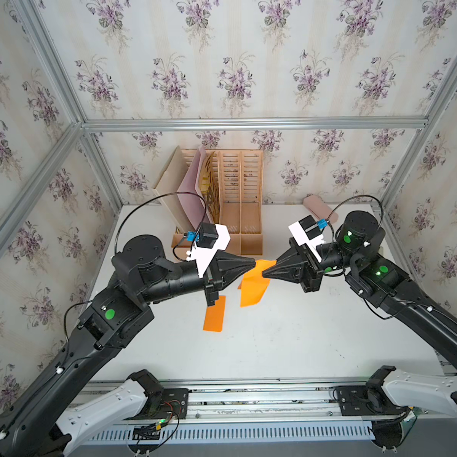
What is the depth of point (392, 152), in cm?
108.4
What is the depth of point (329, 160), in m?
1.124
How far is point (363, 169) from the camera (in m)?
1.155
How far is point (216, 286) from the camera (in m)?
0.446
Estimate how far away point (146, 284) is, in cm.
42.6
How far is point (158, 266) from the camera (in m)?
0.412
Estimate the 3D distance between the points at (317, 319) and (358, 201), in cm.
63.8
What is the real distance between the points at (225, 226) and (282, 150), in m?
0.724
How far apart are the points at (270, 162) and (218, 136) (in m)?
0.233
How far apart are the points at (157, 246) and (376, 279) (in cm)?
38.5
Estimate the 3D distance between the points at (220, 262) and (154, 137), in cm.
75.3
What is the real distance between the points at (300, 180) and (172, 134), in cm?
55.2
